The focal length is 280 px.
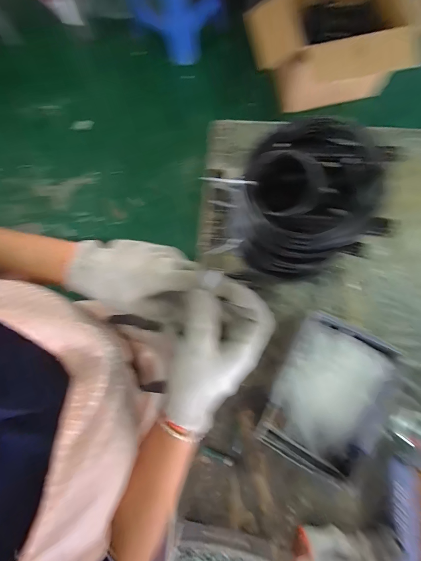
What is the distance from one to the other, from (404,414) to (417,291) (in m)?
0.246

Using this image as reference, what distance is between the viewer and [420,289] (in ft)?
1.934

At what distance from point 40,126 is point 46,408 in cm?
182.2

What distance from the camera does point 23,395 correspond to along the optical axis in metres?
0.205

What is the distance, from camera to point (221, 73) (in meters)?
1.573

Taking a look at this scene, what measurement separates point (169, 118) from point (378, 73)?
110.5 centimetres

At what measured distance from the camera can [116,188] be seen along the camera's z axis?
150.6cm

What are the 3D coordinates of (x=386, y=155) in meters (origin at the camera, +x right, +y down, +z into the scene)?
(0.291, -0.206, 0.466)

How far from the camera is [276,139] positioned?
0.486 m

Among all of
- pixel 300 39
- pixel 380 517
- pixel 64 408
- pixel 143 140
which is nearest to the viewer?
pixel 64 408

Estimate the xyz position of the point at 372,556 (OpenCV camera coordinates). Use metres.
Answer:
(0.276, 0.471, 0.481)

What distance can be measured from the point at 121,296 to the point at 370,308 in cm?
51.5

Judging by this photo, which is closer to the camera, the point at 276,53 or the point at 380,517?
the point at 380,517

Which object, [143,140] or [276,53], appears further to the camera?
[143,140]

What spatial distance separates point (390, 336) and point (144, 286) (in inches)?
20.56

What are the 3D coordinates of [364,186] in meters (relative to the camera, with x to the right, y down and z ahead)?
(0.247, -0.150, 0.451)

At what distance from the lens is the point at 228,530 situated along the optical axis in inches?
20.13

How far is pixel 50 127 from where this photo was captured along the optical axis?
61.38 inches

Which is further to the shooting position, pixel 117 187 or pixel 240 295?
pixel 117 187

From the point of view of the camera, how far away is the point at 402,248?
1.982ft

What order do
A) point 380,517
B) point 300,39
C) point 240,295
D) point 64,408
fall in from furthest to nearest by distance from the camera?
point 300,39 → point 380,517 → point 240,295 → point 64,408

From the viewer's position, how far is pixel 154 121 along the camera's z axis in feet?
5.703

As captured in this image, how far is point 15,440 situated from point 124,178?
4.954 ft
